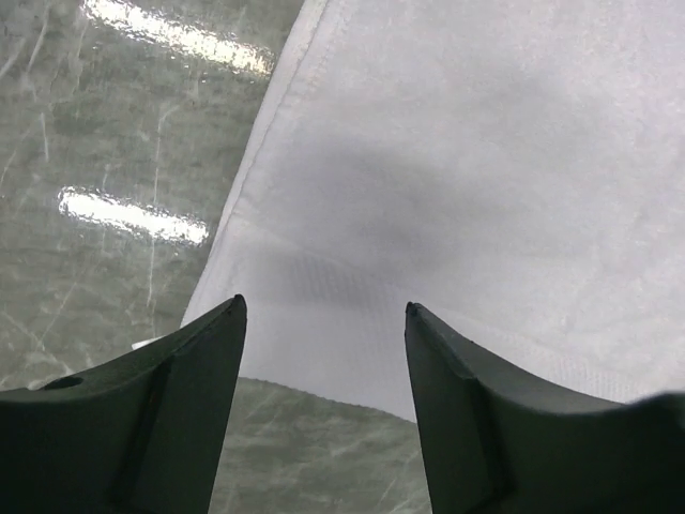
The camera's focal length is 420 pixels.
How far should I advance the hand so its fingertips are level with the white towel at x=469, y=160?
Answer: Around 9.9 cm forward.
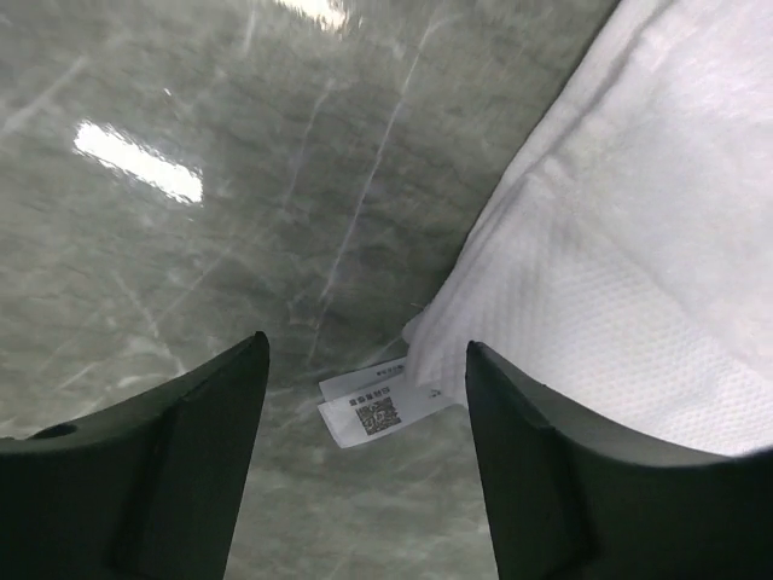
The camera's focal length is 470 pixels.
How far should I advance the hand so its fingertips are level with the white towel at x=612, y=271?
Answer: Around 4.2 cm forward.
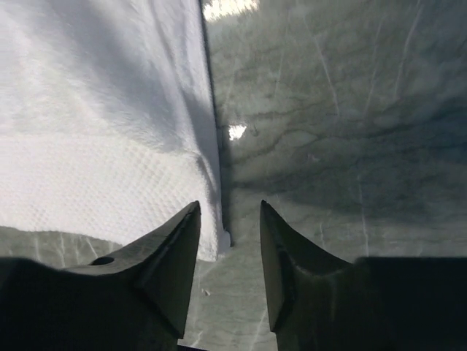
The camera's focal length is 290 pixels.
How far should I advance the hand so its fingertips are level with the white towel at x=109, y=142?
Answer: Around 4.1 cm forward.
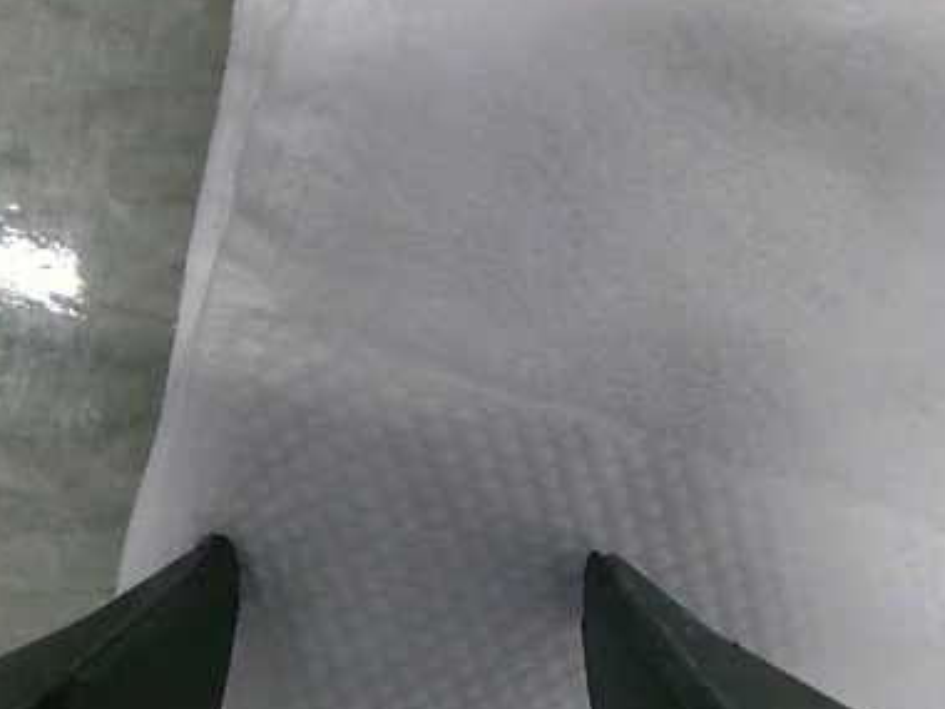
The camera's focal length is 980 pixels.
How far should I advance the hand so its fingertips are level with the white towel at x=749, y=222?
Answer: Around 3.2 cm forward.
